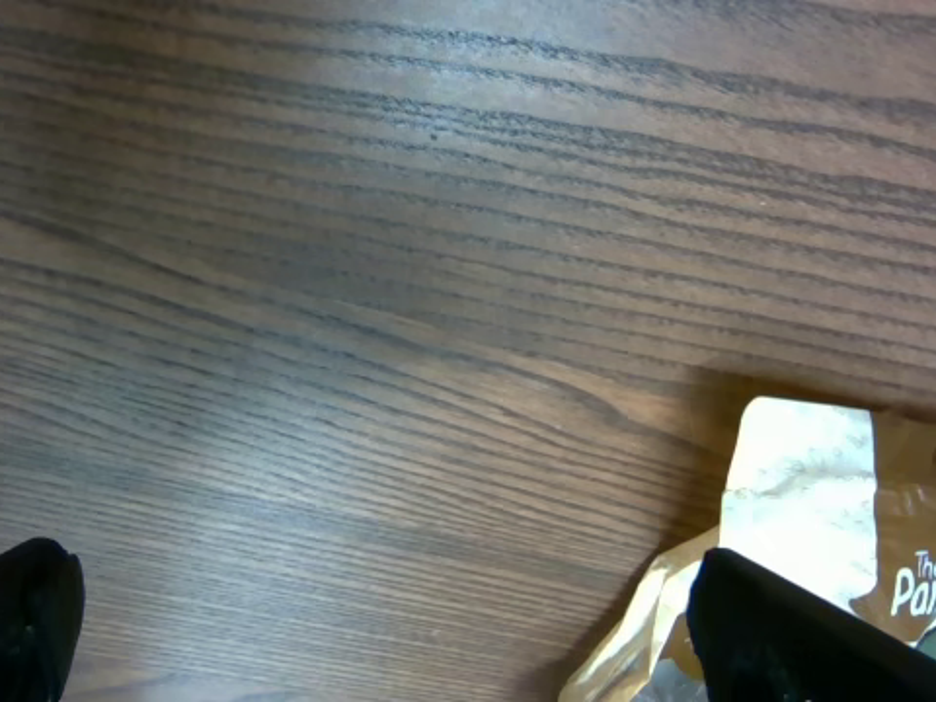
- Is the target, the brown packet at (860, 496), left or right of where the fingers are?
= right
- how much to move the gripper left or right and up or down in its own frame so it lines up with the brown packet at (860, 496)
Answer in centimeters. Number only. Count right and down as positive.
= (13.9, 4.4)
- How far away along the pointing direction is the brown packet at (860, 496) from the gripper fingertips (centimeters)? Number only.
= 7.4
